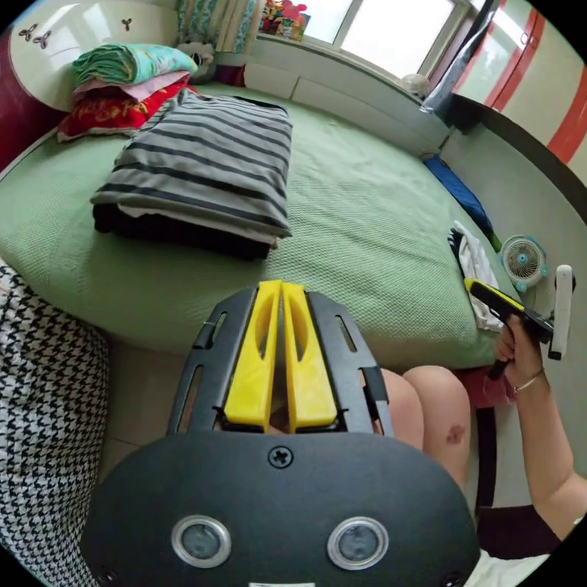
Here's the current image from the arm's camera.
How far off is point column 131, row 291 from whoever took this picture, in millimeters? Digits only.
289
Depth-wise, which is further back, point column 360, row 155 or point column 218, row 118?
point column 360, row 155
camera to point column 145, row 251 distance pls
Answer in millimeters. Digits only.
312
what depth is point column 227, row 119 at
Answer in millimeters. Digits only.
319
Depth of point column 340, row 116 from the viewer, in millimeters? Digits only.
1378
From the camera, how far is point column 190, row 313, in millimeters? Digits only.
316
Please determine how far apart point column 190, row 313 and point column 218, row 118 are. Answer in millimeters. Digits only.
361
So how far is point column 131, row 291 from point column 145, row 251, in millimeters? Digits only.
74
